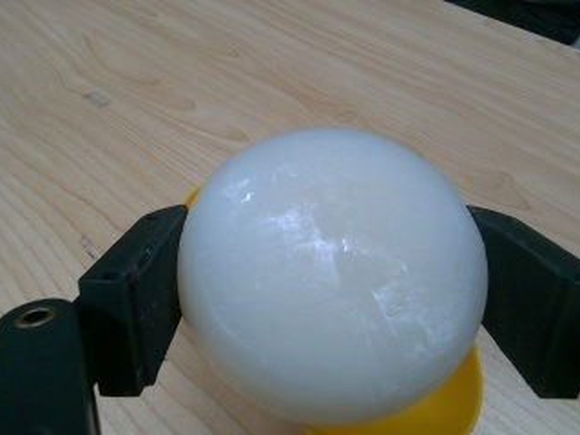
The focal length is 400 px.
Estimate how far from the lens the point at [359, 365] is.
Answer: 6.8 centimetres
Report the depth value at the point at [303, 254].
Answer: 7.3 centimetres
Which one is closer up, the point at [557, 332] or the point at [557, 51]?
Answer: the point at [557, 332]
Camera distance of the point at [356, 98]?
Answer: 27.7 centimetres
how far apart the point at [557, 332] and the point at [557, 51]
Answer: 32.4 centimetres
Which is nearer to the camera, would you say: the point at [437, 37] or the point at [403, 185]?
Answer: the point at [403, 185]
